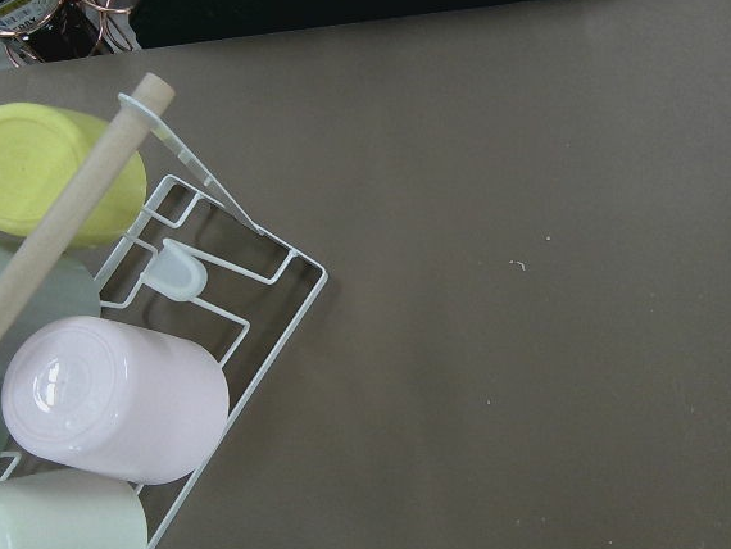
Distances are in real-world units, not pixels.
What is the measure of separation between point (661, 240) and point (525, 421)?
5.92 inches

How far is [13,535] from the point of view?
8.85 inches

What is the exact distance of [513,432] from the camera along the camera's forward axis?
14.71 inches

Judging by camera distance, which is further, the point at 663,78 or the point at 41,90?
the point at 41,90

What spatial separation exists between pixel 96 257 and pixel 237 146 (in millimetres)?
125

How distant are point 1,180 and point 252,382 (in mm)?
190

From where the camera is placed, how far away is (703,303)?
384 millimetres

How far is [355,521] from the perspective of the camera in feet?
1.21

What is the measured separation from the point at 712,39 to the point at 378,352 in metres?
0.32

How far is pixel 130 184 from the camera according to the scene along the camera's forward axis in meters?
0.32

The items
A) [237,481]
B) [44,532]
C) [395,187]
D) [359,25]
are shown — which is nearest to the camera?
[44,532]

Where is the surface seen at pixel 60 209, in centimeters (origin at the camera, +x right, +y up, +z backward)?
(-12.0, 2.6, -23.6)

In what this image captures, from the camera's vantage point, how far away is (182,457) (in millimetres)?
276

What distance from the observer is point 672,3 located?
0.43 meters

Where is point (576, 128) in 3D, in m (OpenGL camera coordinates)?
(0.146, 0.101, -0.415)

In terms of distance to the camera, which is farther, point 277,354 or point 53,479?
point 277,354

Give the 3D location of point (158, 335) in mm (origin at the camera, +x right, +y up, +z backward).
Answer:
(-97, -29, -279)

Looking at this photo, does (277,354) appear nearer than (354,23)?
Yes

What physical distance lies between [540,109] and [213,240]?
0.25m

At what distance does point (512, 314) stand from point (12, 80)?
0.41 meters

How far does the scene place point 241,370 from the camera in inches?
15.45

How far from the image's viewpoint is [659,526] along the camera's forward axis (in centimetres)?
35.7

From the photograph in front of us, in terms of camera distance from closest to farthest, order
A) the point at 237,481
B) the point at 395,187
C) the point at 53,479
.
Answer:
the point at 53,479 → the point at 237,481 → the point at 395,187
